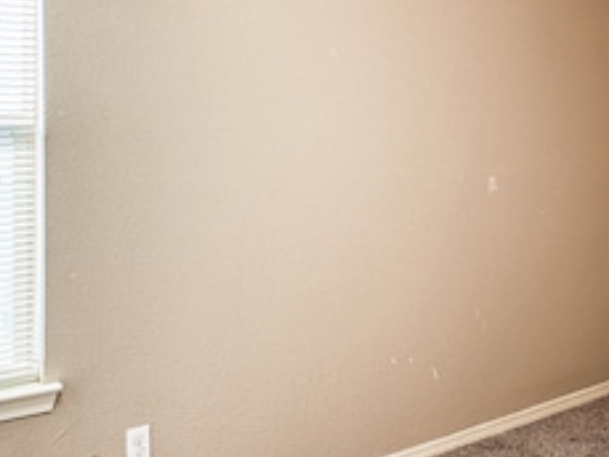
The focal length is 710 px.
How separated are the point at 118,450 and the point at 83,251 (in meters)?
0.61

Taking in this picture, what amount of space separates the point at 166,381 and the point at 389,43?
1.44m

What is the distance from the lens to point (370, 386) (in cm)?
276

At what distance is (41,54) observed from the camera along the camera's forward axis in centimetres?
205

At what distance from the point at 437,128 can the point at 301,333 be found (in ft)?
3.22

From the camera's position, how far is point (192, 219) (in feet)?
7.66

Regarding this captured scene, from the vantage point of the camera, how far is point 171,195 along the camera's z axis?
7.51 ft

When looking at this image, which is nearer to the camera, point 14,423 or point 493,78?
point 14,423

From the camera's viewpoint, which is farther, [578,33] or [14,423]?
[578,33]

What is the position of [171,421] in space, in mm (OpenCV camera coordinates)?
(-394, 588, 2359)

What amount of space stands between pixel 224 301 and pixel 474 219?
3.84 ft

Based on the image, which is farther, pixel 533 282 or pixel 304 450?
pixel 533 282

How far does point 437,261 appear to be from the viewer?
2.89m

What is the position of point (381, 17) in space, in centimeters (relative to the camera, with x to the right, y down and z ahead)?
(31, -82, 263)

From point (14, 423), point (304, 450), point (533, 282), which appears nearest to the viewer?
point (14, 423)

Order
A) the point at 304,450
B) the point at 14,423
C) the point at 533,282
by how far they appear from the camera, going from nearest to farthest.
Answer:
the point at 14,423
the point at 304,450
the point at 533,282

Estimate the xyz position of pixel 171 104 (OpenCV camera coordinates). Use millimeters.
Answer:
(-400, -397, 2255)

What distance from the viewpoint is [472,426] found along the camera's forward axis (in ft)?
10.1

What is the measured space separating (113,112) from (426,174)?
1.25 meters

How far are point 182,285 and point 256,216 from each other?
0.33 meters

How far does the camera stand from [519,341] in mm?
3202

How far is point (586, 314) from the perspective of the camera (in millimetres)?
3448

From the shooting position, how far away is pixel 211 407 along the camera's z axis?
7.96 feet
